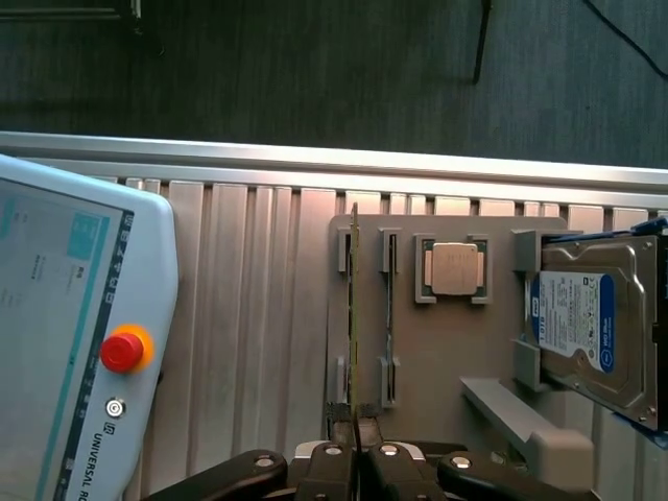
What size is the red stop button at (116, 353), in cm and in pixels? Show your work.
Real size ≈ 3.0 cm
Endpoints: (100, 353), (142, 353)
Size in pixels = 142 − 100 = 42 px
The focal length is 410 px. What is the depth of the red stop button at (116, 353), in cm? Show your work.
Depth = focal length × real size ÷ size in pixels = 410 × 3.0 ÷ 42 = 29.3 cm
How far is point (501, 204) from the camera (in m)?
0.366
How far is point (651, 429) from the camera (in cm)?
20.9
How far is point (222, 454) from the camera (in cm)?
36.4
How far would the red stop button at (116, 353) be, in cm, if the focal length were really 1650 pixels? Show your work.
Depth = focal length × real size ÷ size in pixels = 1650 × 3.0 ÷ 42 = 117.9 cm
